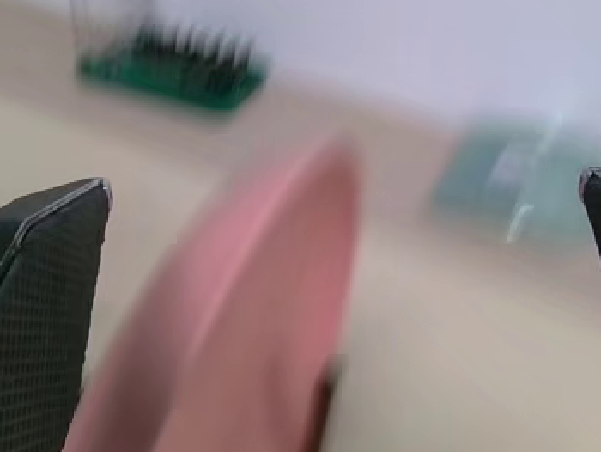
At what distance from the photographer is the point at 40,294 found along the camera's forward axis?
0.074 meters

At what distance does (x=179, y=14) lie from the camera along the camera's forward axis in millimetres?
693

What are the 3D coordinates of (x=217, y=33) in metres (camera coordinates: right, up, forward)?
(-0.087, 0.200, 0.687)

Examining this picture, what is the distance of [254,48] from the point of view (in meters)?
0.679

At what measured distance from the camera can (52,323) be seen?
78 millimetres

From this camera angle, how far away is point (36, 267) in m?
0.074

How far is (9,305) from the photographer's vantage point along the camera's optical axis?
0.220 ft

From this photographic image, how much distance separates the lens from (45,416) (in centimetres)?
7.6

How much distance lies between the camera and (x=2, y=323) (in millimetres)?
66

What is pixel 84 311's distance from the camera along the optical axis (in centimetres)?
9.1

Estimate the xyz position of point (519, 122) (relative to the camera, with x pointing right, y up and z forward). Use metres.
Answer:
(0.193, 0.092, 0.598)

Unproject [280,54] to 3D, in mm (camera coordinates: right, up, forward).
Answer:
(-20, 173, 670)
